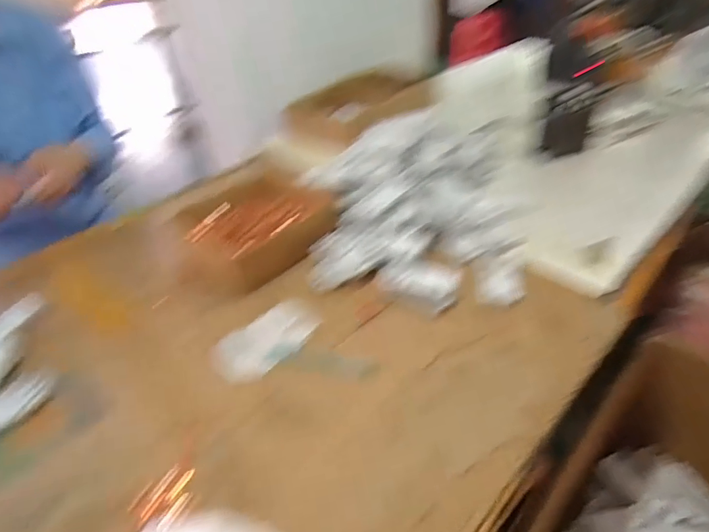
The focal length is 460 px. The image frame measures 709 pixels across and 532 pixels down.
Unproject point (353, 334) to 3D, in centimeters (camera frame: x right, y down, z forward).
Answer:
(-0.1, 8.3, 55.2)

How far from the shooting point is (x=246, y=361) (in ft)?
1.73

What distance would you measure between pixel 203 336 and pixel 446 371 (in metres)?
0.29

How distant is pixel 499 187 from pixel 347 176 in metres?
0.26

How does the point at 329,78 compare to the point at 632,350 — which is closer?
the point at 632,350

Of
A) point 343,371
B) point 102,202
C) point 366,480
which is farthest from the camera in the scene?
point 102,202

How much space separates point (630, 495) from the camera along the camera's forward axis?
0.66 meters

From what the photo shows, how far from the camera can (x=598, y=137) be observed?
88.7 centimetres

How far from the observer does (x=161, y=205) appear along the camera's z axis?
0.84 meters

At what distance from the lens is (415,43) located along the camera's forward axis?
129.6 centimetres

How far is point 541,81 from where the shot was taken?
44.81 inches

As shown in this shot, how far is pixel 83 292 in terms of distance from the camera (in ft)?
2.05

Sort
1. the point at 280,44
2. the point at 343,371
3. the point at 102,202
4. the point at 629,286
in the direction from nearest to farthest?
1. the point at 343,371
2. the point at 629,286
3. the point at 102,202
4. the point at 280,44

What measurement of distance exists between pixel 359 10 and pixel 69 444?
1.20 metres

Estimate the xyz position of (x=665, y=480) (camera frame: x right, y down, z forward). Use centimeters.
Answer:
(46.5, 32.1, 68.2)

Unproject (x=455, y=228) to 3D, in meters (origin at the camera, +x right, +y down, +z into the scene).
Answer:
(0.146, -0.055, 0.663)

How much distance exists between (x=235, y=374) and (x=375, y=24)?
1.08 metres

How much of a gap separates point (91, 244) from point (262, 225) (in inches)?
10.47

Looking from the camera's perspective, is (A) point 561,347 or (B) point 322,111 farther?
(B) point 322,111

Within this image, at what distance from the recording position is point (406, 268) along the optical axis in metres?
0.62

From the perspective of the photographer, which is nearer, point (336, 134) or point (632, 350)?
point (632, 350)

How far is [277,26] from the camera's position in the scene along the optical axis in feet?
3.93

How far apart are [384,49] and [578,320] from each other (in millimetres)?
1000
